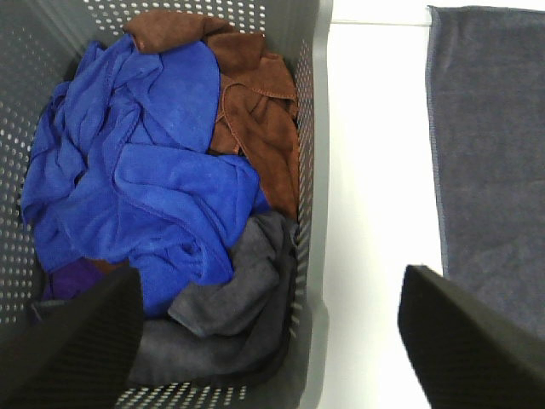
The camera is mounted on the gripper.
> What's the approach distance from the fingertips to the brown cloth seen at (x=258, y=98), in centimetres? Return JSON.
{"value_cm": 33.3}
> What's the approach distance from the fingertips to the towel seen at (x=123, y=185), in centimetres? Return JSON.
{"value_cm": 25.8}
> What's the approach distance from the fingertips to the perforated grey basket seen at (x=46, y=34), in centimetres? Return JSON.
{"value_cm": 32.7}
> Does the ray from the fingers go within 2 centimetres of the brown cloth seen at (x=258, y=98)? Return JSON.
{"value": true}
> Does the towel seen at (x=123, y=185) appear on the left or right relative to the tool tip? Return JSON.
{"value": "left"}
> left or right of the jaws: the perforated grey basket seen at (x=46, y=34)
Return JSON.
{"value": "left"}
